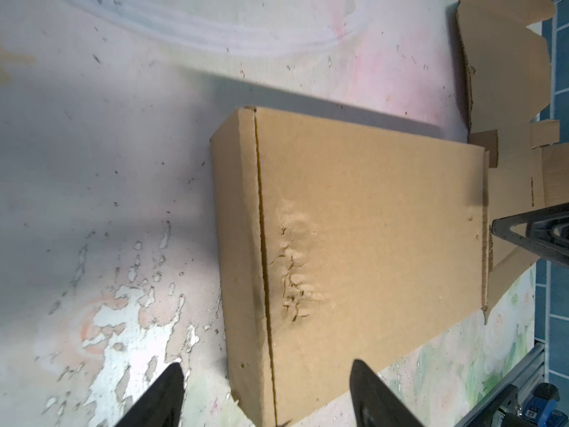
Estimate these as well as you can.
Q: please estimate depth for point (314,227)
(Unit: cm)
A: 14.0
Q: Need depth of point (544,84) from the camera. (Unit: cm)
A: 52.7
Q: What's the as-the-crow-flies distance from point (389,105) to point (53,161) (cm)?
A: 29.1
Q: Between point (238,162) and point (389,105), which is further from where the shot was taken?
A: point (389,105)
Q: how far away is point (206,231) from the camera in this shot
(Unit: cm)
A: 15.7
